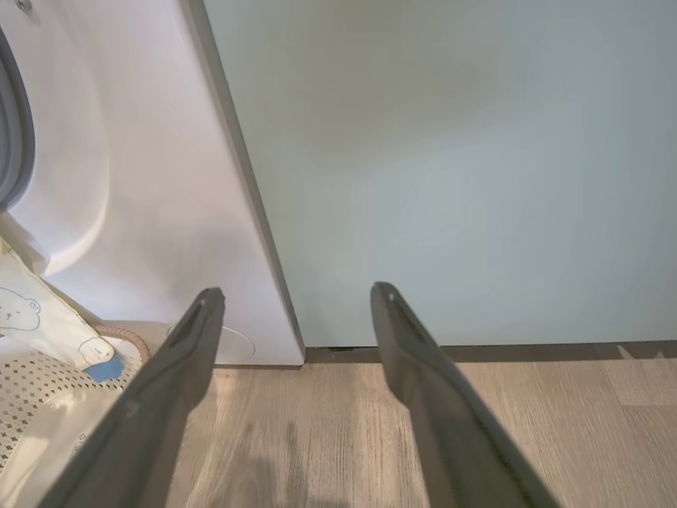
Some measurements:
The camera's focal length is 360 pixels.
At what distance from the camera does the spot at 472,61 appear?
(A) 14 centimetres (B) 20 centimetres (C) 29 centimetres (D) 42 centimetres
(B) 20 centimetres
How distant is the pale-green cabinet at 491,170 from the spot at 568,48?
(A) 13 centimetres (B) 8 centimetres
(B) 8 centimetres
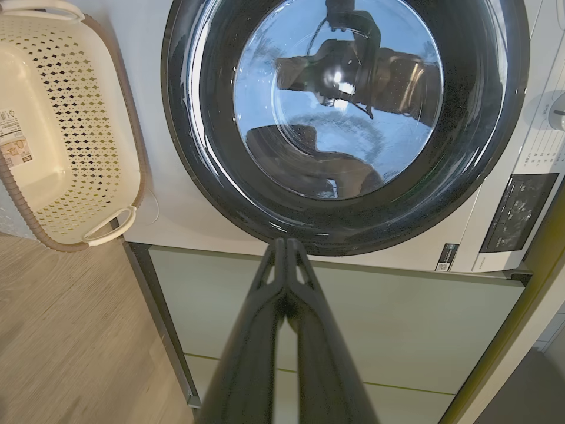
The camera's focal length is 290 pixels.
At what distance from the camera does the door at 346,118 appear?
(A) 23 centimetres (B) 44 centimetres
(B) 44 centimetres
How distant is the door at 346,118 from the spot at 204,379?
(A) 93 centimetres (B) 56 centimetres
(A) 93 centimetres
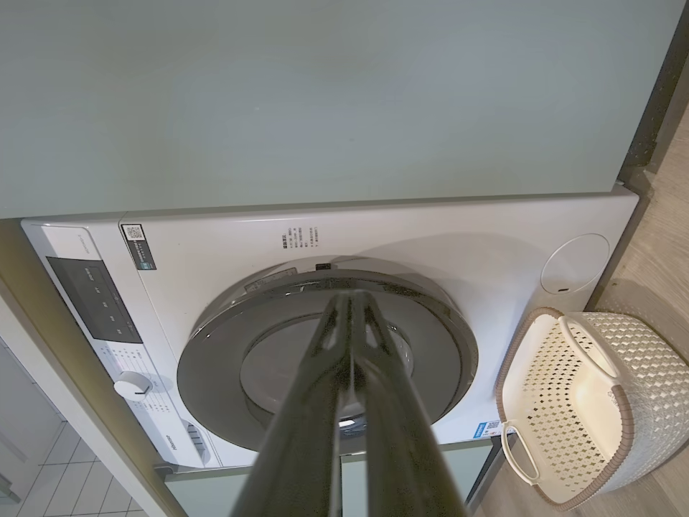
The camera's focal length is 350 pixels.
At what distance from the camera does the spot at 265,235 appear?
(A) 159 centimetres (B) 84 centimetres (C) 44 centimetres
(C) 44 centimetres
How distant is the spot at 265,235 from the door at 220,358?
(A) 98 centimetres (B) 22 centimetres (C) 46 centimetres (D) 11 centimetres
(B) 22 centimetres
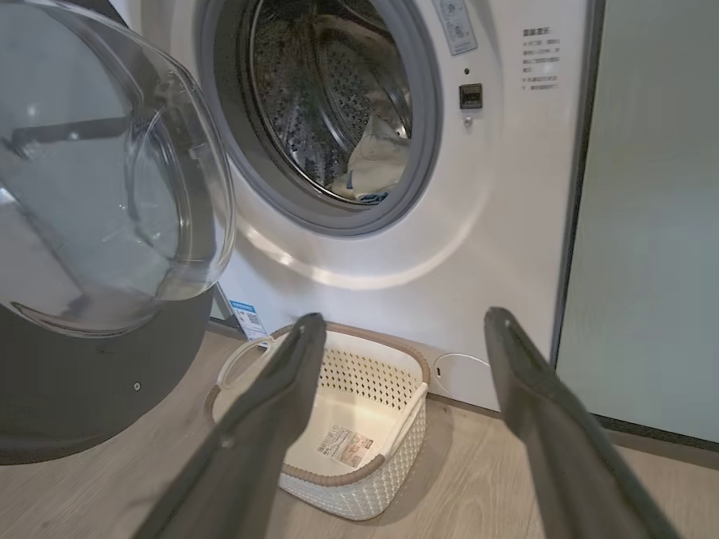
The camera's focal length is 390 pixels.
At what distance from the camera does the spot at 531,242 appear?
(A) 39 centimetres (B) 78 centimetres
(A) 39 centimetres
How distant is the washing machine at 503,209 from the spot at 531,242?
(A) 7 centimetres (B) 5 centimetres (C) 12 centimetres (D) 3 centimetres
(B) 5 centimetres
